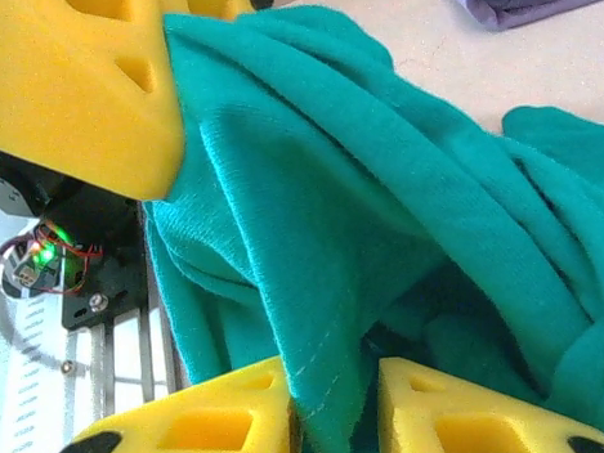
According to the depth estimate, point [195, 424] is 0.074 m from the camera.
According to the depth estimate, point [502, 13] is 0.443 m from the camera.
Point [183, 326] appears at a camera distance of 0.104 m.
